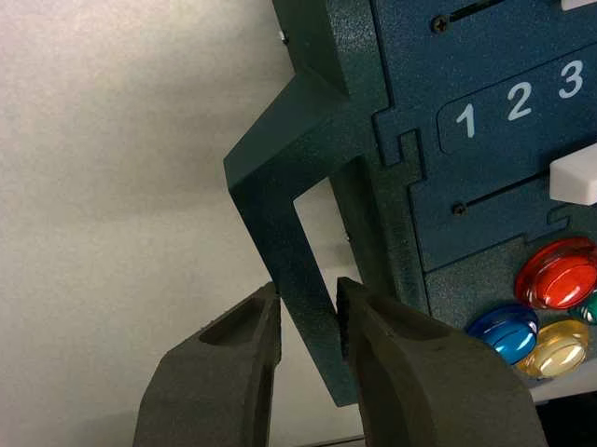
Question: From the camera's point of view, is the spot at (114, 424) more than 20 cm away? Return a boolean.
Answer: True

Question: Give the depth of the spot at (211, 264) relative to the camera. [centimetres] Tell me briefly.
Answer: 22.7 cm, roughly.

Question: If I drew a straight line from the spot at (406, 129) to the spot at (187, 110), how long would it be in centimetres? Answer in a sentence.
Answer: My estimate is 10.8 cm.

Question: Looking at this photo, is the spot at (173, 403) farther from the camera than the spot at (532, 53)? Return a boolean.
Answer: False

Question: What is the depth value of the spot at (406, 129) in centimetres? Tell me briefly.
Answer: Maybe 10.9 cm.

Question: What's the camera depth reading for the spot at (187, 110) in centimetres? Answer in a sentence.
Answer: Its depth is about 18.0 cm.

Question: How far away from the viewer does the spot at (564, 115) sit in centimetres? Answer in a sentence.
Answer: I'd estimate 11.9 cm.

